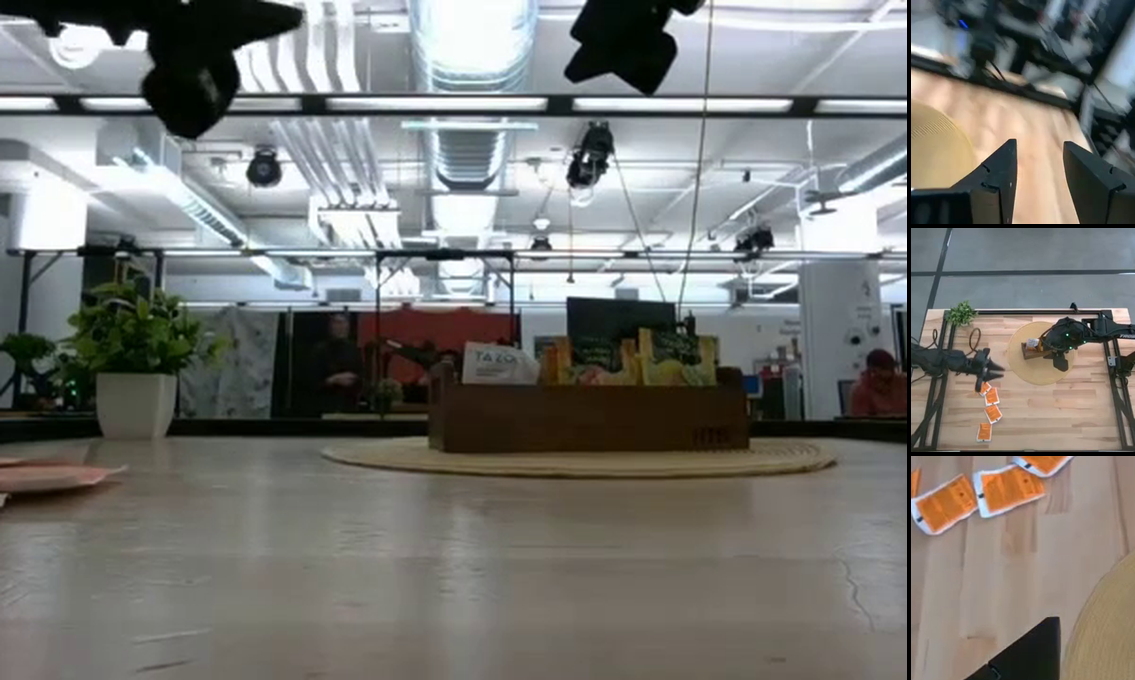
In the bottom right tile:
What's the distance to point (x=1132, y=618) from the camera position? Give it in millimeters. 351 millimeters.
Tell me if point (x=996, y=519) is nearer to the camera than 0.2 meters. No.
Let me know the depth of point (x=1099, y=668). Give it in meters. 0.34 meters.
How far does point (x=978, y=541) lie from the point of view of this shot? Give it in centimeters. 44 centimeters.
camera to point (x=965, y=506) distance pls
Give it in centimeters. 46 centimeters.
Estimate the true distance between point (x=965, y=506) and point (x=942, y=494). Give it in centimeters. 4 centimeters.
